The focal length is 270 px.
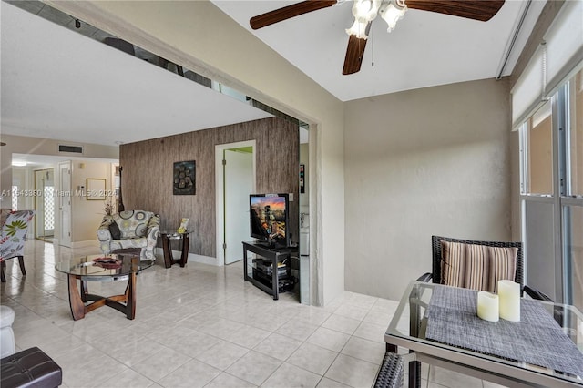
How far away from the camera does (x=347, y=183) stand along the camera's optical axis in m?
3.61

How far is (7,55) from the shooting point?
7.68ft

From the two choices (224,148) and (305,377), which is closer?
(305,377)

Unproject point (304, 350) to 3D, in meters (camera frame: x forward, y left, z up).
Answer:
(2.29, -0.11, -1.31)

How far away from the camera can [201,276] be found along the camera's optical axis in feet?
14.3

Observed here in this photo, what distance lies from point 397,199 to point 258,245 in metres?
1.94

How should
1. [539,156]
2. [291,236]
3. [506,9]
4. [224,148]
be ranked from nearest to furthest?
[506,9] < [539,156] < [291,236] < [224,148]

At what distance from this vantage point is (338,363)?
2111mm

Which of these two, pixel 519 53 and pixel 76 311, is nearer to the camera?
pixel 519 53

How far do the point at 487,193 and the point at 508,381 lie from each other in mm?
2243

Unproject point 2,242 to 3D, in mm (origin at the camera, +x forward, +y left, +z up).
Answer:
(3871, 4109, -692)

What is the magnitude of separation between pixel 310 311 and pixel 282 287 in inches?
25.5

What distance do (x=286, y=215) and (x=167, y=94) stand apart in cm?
208

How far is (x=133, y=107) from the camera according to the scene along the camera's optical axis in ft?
12.3

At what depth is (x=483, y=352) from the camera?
1.11 metres

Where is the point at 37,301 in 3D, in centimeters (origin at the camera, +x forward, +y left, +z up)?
(333, 310, -131)

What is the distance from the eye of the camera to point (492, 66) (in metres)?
2.58

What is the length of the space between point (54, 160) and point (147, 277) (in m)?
4.27

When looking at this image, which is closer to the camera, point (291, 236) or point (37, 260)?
point (291, 236)

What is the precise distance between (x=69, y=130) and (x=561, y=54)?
22.2 ft

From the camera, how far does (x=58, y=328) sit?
2658 millimetres

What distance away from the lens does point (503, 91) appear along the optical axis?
109 inches

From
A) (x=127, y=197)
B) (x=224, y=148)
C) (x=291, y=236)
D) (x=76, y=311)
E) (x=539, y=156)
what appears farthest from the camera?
(x=127, y=197)
